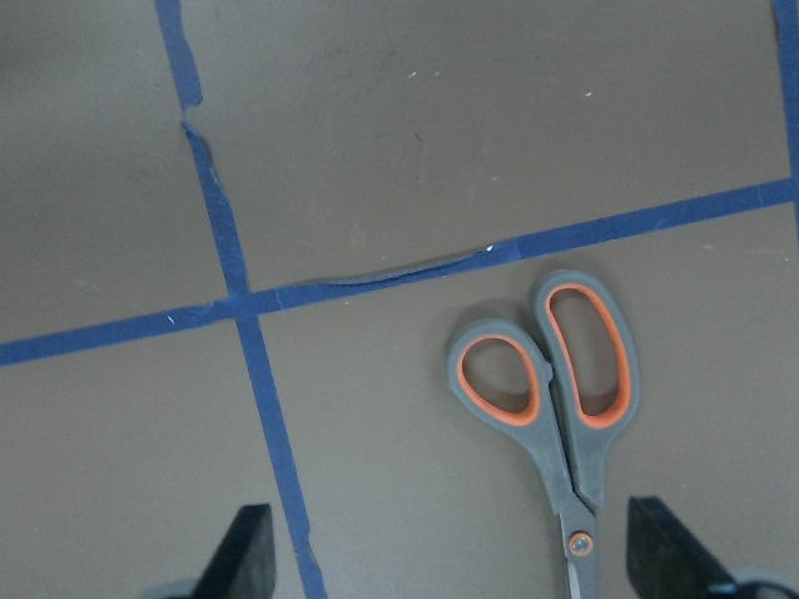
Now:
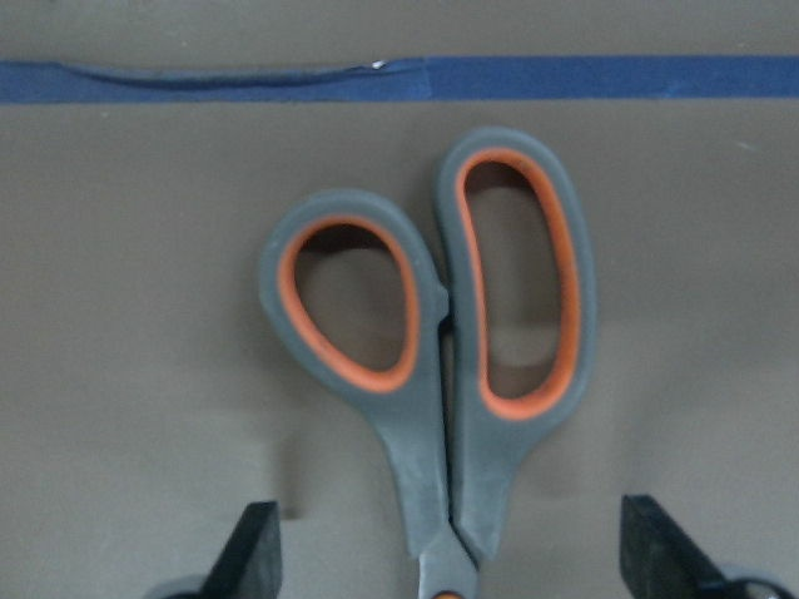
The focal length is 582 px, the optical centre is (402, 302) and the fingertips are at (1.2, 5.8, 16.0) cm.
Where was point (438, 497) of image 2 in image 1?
[565, 477]
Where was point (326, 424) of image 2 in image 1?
[489, 446]
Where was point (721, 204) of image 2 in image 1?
[701, 283]
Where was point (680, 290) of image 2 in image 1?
[686, 336]
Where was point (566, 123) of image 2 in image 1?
[601, 258]
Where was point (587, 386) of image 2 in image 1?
[640, 402]
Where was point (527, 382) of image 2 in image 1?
[604, 404]
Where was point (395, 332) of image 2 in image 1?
[523, 390]
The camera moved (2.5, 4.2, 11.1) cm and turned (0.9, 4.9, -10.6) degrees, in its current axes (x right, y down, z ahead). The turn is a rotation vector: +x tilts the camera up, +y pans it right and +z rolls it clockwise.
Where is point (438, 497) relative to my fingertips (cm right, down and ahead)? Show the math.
Same point in image 1: (565, 477)
Lens distortion: small
Without the rotation = (565, 477) rotated by (-0.9, -4.9, 10.6) degrees = (478, 506)
Disparity in x = 478 − 438 = 40 px
Pixels from centre = 478 − 402 = 76 px
Depth = (focal length × move right − pixels from centre × move ahead) / disparity = (582 × 2.5 − 76 × 11.1) / 40 = (1455 − 843.6) / 40 = 611.4 / 40 = 15.3 cm
Right of the camera = (x − centre x) × depth / focal length = (438 − 402) × 15.3 / 582 = 0.9 cm
Down from the camera = (y − centre y) × depth / focal length = (497 − 302) × 15.3 / 582 = 5.1 cm
From the fingertips = (right, down, depth) − fingertips = (0.9, 5.1, 15.3) − (1.2, 5.8, 16.0) = (-0.3, -0.7, -0.7) cm
Between the fingers? yes
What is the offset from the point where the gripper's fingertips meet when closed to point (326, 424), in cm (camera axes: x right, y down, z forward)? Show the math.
Same point in image 1: (489, 446)
Lens distortion: small
Without the rotation = (489, 446) rotated by (-0.9, -4.9, 10.6) degrees = (411, 464)
Disparity in x = 411 − 326 = 85 px
Pixels from centre = 411 − 402 = 9 px
Depth = (focal length × move right − pixels from centre × move ahead) / disparity = (582 × 2.5 − 9 × 11.1) / 85 = (1455 − 99.9) / 85 = 1355.1 / 85 = 15.9 cm
Right of the camera = (x − centre x) × depth / focal length = (326 − 402) × 15.9 / 582 = -2.1 cm
Down from the camera = (y − centre y) × depth / focal length = (424 − 302) × 15.9 / 582 = 3.3 cm
From the fingertips = (right, down, depth) − fingertips = (-2.1, 3.3, 15.9) − (1.2, 5.8, 16.0) = (-3.3, -2.5, -0.1) cm
Between the fingers? no
